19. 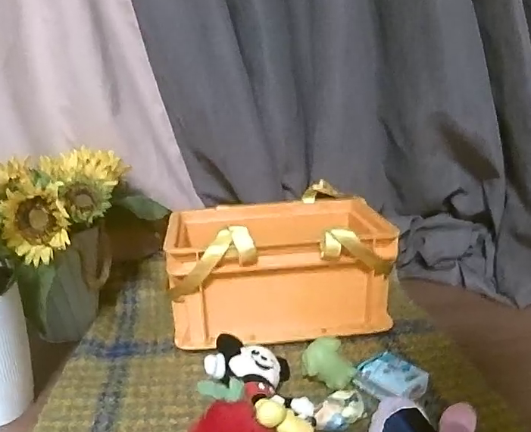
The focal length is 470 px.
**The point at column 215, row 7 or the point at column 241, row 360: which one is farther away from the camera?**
Looks like the point at column 215, row 7.

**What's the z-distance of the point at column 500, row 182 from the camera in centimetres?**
It's 68.5 cm away.

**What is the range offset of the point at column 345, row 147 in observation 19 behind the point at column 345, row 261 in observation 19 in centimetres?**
Something like 16.4 cm.

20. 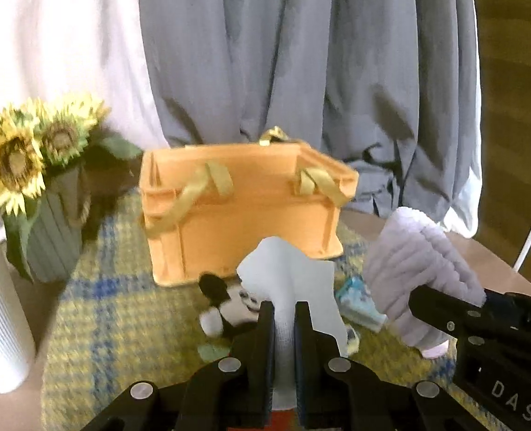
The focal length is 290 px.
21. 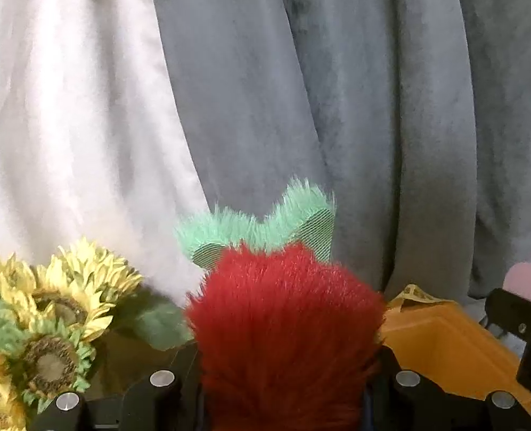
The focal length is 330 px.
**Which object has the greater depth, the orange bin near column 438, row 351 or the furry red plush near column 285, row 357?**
The orange bin, I'd say.

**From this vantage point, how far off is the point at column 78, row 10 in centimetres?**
Somewhere near 27.2 cm.

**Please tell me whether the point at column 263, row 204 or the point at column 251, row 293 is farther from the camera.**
The point at column 263, row 204 sits farther back.

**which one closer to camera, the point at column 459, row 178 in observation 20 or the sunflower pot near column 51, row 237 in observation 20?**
The sunflower pot near column 51, row 237 in observation 20 sits closer.

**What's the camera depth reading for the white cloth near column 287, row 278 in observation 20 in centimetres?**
Estimated at 13.3 cm.

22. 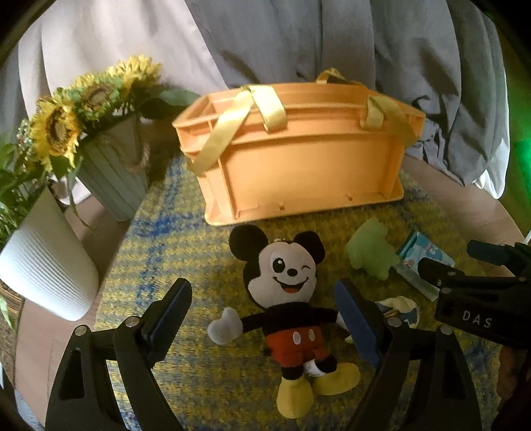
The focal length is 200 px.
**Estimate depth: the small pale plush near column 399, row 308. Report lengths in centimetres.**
Maybe 13.2 cm.

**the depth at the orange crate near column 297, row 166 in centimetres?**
The orange crate near column 297, row 166 sits about 21.7 cm away.

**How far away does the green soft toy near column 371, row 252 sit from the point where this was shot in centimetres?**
Roughly 16.6 cm.

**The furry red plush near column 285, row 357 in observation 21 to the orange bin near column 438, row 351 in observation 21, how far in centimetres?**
About 35.4 cm.

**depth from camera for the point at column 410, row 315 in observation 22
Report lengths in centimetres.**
12.1 cm or so.

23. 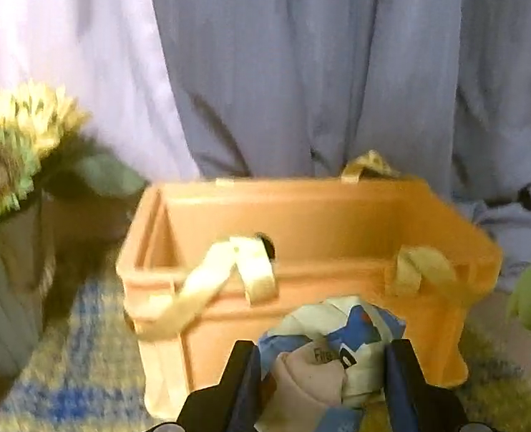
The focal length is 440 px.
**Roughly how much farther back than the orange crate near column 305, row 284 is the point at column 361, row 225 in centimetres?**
Roughly 17.3 cm.

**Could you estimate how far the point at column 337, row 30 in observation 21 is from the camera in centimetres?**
It's about 28.9 cm away.

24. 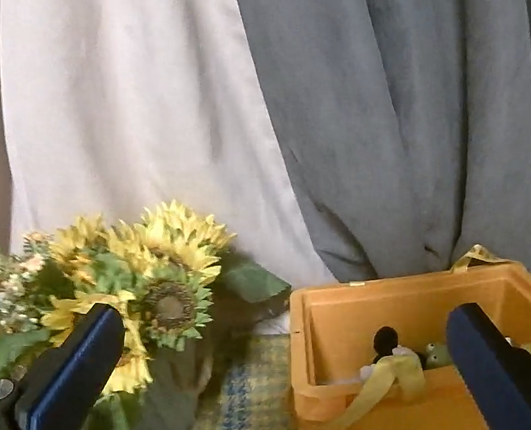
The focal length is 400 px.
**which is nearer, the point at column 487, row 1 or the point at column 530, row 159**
That would be the point at column 487, row 1.

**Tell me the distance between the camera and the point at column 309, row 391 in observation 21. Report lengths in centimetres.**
Its depth is about 7.3 cm.

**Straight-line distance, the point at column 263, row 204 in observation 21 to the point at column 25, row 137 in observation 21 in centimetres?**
Best guess: 30.5 cm.

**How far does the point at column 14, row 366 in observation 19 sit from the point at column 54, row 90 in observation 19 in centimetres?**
Best guess: 44.6 cm.

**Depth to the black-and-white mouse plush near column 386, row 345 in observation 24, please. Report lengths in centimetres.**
Roughly 43.5 cm.

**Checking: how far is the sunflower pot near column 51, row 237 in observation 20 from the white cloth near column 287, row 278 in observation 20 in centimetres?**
Around 35.9 cm.

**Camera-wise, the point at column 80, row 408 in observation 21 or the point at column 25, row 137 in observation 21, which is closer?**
It looks like the point at column 80, row 408 in observation 21 is nearer.

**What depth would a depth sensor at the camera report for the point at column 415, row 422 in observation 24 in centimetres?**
29.6 cm.

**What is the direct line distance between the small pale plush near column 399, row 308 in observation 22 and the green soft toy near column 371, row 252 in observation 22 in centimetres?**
5.8 cm

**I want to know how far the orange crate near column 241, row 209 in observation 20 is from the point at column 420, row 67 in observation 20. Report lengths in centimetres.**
That's roughly 46.3 cm.

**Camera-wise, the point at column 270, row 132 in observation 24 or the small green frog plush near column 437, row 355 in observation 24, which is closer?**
Should be the small green frog plush near column 437, row 355 in observation 24.

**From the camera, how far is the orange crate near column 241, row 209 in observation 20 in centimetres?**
That's 35.1 cm.

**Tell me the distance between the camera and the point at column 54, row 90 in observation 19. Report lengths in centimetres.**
67.3 cm, roughly.

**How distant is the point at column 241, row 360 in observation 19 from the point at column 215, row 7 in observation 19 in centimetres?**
48.4 cm

